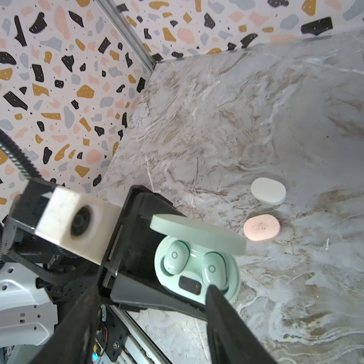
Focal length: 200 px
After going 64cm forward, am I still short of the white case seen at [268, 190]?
no
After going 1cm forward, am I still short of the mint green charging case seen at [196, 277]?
yes
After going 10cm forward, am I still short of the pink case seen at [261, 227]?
yes
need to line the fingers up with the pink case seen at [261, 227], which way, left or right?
right
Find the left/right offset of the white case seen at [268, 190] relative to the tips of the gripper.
220mm right
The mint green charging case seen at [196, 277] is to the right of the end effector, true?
yes
